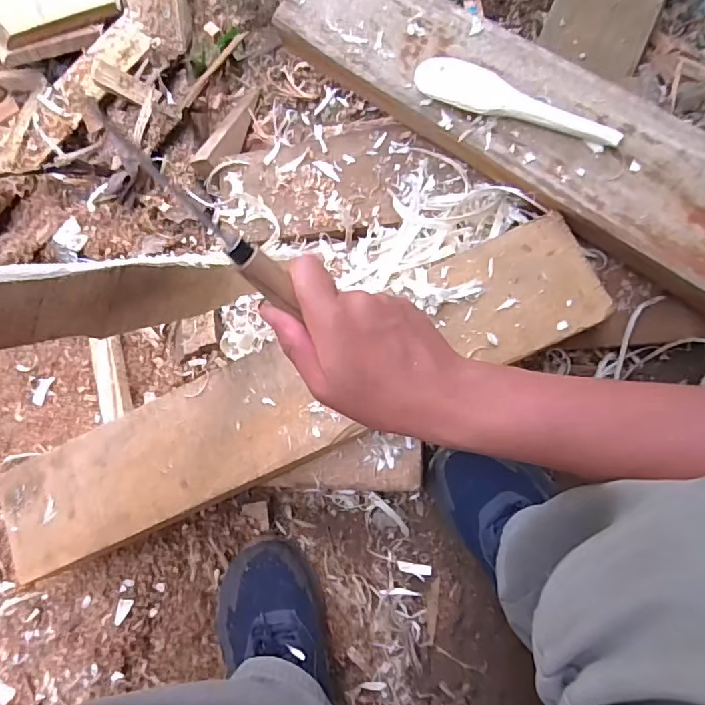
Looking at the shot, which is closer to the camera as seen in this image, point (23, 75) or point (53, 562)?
point (53, 562)

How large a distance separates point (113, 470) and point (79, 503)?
5.0 centimetres

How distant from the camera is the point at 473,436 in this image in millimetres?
294

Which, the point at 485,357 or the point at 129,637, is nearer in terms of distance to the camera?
the point at 485,357

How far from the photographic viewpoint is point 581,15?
0.586m

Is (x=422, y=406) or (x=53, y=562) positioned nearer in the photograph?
(x=422, y=406)

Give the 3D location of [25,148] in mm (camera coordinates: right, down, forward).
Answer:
(-443, -276, 687)

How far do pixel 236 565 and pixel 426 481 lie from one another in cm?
22.9

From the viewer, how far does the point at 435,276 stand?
1.622 feet

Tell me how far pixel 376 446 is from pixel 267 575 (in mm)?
179

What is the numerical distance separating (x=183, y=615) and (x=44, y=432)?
284mm

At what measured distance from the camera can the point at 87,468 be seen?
0.529 meters

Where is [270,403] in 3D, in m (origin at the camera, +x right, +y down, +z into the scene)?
(-0.081, 0.051, 0.503)

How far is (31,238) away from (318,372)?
1.758 feet

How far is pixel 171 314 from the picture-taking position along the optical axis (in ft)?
1.396

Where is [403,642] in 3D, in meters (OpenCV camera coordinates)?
(0.054, 0.308, 0.538)

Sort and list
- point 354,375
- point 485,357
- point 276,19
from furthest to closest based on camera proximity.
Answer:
1. point 276,19
2. point 485,357
3. point 354,375

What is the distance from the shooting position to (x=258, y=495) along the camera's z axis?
1.952 feet

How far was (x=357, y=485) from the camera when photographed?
20.51 inches

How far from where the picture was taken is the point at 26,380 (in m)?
0.644

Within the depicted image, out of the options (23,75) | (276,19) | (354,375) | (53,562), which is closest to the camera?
(354,375)

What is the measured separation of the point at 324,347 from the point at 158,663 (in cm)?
46.6

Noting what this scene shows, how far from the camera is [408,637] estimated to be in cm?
53.5
